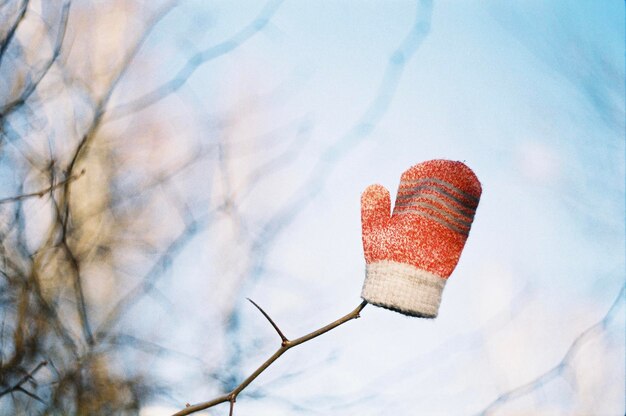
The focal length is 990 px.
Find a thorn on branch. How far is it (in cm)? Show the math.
Position in the image: (271, 322)
Endpoints: (249, 298), (287, 342)
Span in pixels = sqrt((287 - 249)**2 + (342 - 298)**2) = 58 px
True span ~ 4.8 cm
Depth = focal length * true span / span in pixels = 990 * 4.8 / 58 = 81.9 cm
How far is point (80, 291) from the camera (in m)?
1.22
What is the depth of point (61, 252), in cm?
121.4
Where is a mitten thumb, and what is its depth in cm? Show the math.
Position in the image: (375, 207)
Endpoints: (364, 235), (379, 185)
Span in pixels = sqrt((379 - 364)**2 + (235 - 185)**2) = 52 px
True span ~ 4.9 cm
Depth = focal length * true span / span in pixels = 990 * 4.9 / 52 = 93.3 cm
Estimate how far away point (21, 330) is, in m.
1.17
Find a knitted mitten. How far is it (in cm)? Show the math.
Position in the image: (417, 236)
Endpoints: (387, 306), (449, 160)
Span in pixels = sqrt((449 - 387)**2 + (306 - 160)**2) = 159 px
True span ~ 14.4 cm
Depth = focal length * true span / span in pixels = 990 * 14.4 / 159 = 89.7 cm
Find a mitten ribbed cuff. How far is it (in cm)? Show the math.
Position in the image: (403, 288)
Endpoints: (365, 278), (440, 299)
Span in pixels = sqrt((440 - 365)**2 + (299 - 278)**2) = 78 px
True span ~ 7.0 cm
Depth = focal length * true span / span in pixels = 990 * 7.0 / 78 = 88.8 cm
